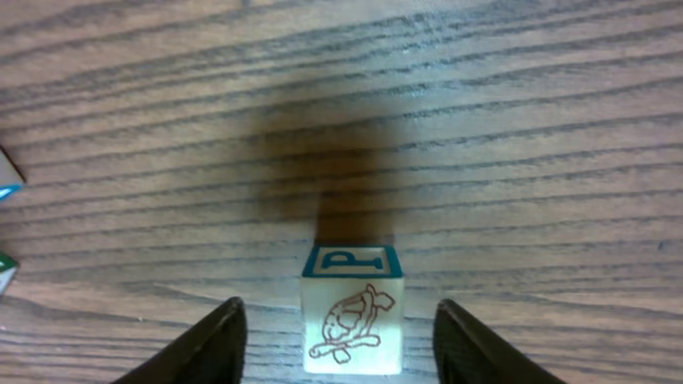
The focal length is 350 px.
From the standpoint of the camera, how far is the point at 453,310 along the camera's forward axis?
0.272 feet

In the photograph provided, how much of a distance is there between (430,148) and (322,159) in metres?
0.037

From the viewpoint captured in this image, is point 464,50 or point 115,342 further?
point 115,342

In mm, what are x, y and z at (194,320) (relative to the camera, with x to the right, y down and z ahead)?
(-56, 51, 134)

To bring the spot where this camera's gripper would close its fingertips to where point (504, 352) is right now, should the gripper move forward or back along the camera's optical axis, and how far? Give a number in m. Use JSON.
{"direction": "back", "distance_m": 0.031}

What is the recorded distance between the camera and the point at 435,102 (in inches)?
4.57

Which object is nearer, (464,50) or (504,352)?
(504,352)

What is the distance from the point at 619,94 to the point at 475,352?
3.99 inches

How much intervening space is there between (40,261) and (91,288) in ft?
0.073

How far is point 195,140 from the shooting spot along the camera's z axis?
0.402 ft

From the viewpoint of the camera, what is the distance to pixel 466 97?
0.378 feet

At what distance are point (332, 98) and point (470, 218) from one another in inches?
2.50

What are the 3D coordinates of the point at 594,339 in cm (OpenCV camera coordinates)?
(9.5, 5.5, 12.6)

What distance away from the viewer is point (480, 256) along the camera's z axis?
12.4 centimetres

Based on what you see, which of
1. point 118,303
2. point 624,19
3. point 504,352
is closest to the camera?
point 504,352

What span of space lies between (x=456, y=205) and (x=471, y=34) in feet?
0.186

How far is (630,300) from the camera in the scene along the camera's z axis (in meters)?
0.123

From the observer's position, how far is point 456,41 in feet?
0.369

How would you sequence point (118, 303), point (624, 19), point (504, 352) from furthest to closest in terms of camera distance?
point (118, 303) > point (624, 19) > point (504, 352)

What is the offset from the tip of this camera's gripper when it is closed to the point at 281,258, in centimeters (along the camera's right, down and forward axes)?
(-2.1, -1.0, 3.3)

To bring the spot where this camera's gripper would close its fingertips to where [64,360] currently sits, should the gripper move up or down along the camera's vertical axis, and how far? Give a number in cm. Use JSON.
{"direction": "down", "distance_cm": 3.5}

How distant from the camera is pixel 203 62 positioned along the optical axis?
0.118 metres

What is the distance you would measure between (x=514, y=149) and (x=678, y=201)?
0.058 metres

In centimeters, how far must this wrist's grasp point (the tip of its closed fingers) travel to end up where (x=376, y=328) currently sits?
1.2

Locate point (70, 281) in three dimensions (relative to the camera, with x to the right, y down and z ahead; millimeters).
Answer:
(-105, 35, 134)

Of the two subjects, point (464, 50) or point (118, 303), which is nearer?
point (464, 50)

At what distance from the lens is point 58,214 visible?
0.130m
